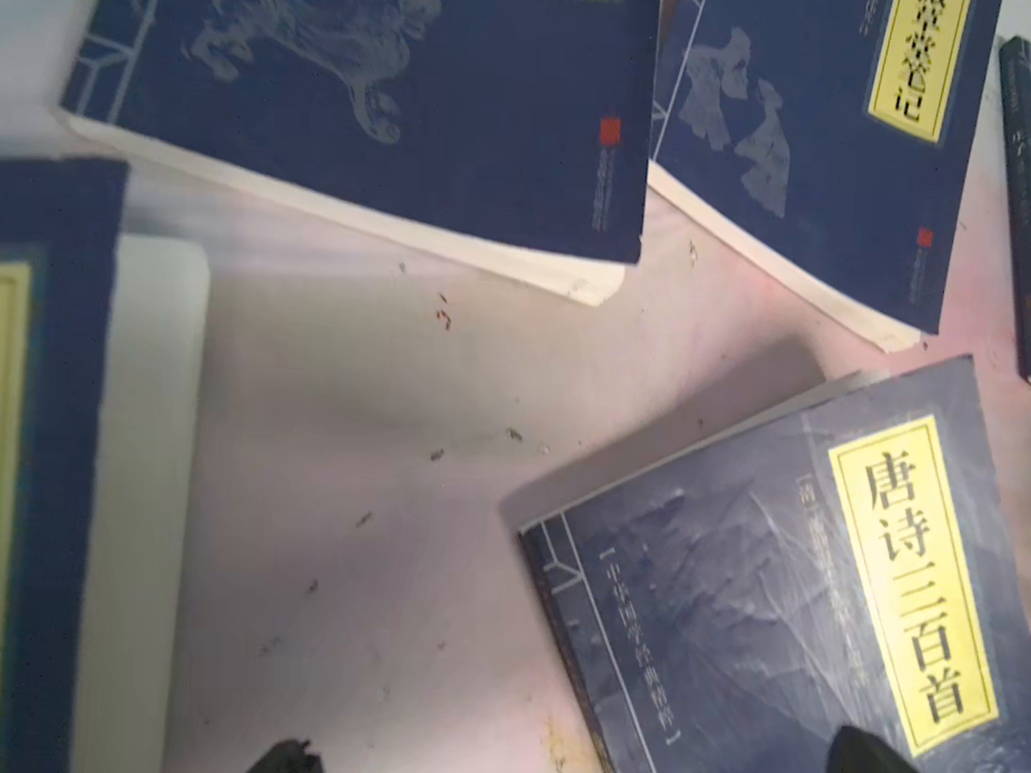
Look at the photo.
Prompt: What is the true length of the yellow label located at (899, 513), not its size in pixels?
Response: It's 91 mm long.

Prompt: Distance of the cover located at (778, 593) from the lens?
Response: Roughly 171 mm.

